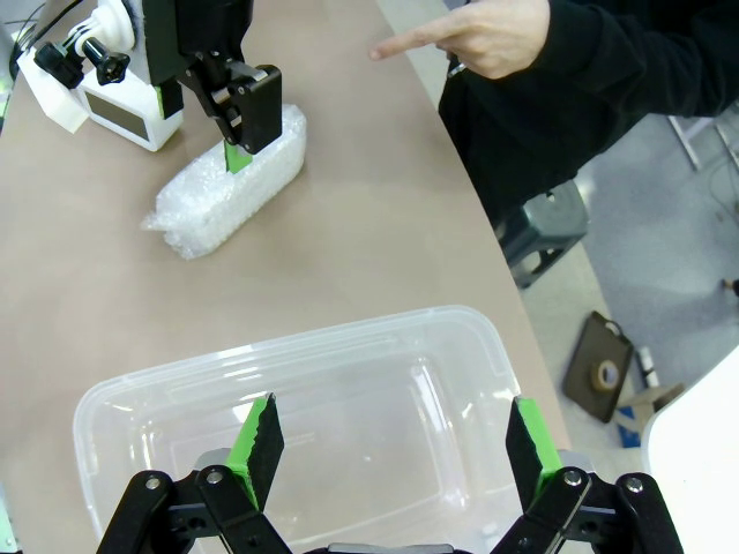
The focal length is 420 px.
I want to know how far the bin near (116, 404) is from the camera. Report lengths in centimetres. It's roughly 25.7 cm from the lens.
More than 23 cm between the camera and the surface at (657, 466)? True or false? true
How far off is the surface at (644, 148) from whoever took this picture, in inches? Around 82.0 in.
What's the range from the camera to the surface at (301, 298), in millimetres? Depth: 399 mm.
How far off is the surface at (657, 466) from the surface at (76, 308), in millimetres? Approximately 716 mm.
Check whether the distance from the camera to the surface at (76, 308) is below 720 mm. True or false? true
